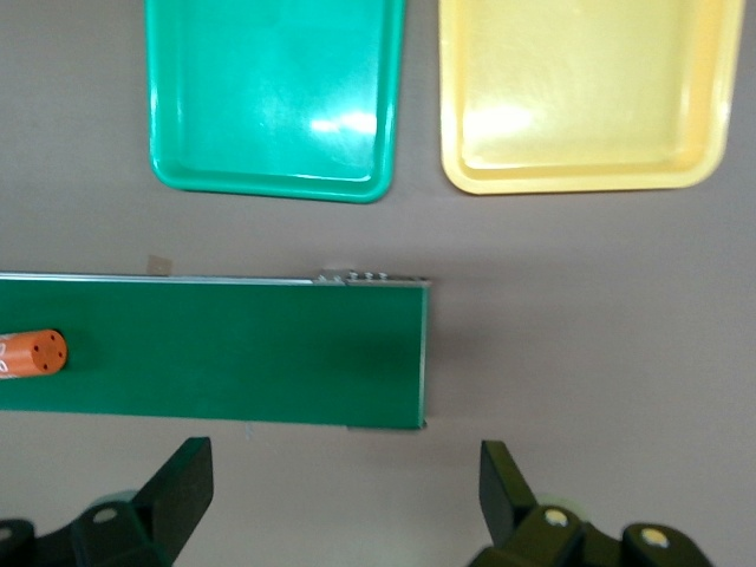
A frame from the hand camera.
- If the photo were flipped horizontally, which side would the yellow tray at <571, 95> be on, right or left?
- left
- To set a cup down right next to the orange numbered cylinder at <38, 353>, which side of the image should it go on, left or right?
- left
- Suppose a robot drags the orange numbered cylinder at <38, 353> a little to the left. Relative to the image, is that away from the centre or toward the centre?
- away from the centre
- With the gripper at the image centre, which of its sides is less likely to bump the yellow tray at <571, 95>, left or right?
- left
